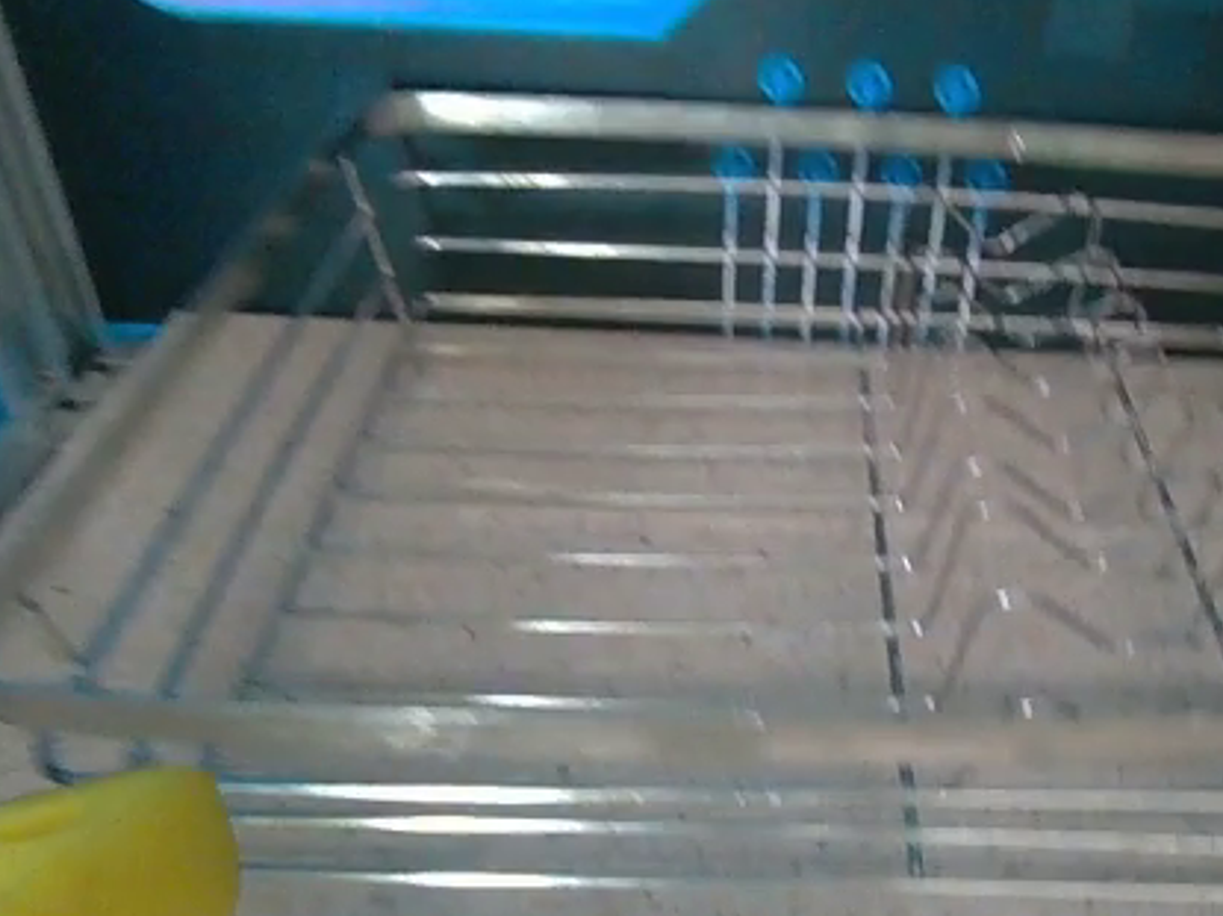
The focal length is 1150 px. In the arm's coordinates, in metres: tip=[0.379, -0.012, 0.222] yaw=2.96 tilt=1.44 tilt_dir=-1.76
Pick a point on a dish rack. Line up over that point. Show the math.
Dish rack: at (841, 728)
Where the gripper would land: below the picture
Gap right in the picture ≈ 0.016 m
Gap up in the picture ≈ 0.101 m
Picture right, in the arm's axes = (cos(yaw), sin(yaw)) = (cos(2.96), sin(2.96)) = (-0.984, 0.181)
Picture up, in the arm's axes = (-sin(yaw), cos(yaw)) = (-0.181, -0.984)
Move = gap right · picture right + gap up · picture up = 0.016 · (-0.984, 0.181) + 0.101 · (-0.181, -0.984) = (-0.034, -0.096) m
Goal = tip + move = (0.379, -0.012) + (-0.034, -0.096) = (0.345, -0.108) m
Length of the move = √((-0.034)² + (-0.096)²) = 0.102 m
Lined up to begin with (within 0.02 m)? 0.102 ≥ 0.02, so no
